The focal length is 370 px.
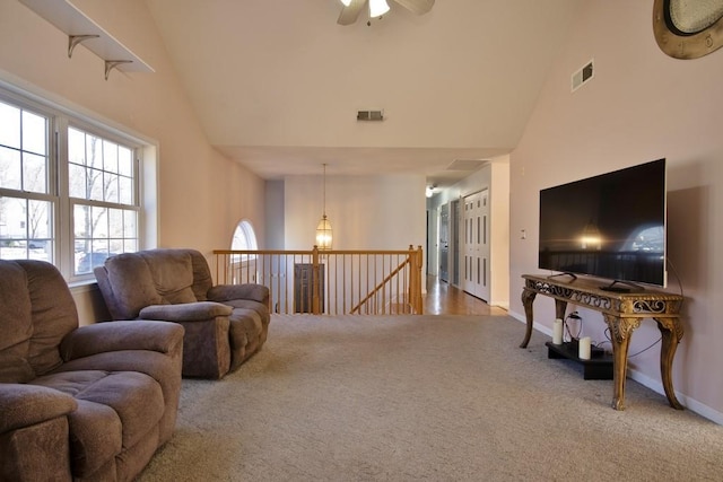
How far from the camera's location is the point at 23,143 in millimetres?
2326

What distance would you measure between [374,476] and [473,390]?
4.00 ft

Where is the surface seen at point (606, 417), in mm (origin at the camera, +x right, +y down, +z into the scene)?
(1492, 1075, 2258)

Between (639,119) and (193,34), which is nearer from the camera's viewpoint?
(639,119)

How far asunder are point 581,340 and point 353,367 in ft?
5.98

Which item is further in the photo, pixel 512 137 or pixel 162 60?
pixel 512 137

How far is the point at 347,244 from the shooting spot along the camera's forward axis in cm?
744

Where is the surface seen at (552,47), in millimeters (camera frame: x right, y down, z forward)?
(1963, -1980, 3793)

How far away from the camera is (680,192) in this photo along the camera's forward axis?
7.92 feet

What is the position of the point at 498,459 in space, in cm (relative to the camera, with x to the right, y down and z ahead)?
(67, 107, 181)

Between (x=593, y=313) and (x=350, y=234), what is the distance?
15.6ft

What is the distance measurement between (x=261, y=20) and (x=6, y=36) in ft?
6.78

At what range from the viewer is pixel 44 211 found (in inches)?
97.7

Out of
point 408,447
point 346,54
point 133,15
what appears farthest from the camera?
point 346,54

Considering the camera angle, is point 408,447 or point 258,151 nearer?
point 408,447

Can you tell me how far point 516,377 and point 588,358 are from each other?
0.56 m

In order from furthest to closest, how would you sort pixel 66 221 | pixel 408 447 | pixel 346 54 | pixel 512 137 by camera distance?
pixel 512 137 > pixel 346 54 > pixel 66 221 > pixel 408 447

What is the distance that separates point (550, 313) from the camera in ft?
13.3

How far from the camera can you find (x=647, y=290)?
2.48 m

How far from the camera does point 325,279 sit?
24.2ft

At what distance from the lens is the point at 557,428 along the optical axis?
2113mm

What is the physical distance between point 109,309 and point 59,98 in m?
1.48

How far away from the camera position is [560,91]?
3.82m
